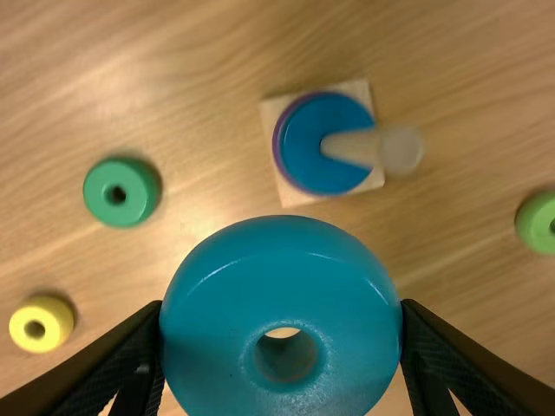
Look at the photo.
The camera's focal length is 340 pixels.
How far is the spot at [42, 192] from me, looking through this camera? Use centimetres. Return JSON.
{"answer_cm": 28.4}
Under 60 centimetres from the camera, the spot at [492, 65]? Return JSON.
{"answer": true}
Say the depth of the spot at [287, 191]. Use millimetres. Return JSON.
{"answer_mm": 268}
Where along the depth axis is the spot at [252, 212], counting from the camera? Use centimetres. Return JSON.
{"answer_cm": 29.1}
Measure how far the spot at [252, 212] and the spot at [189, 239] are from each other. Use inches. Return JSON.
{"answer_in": 2.4}
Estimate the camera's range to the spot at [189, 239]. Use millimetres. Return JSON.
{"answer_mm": 295}
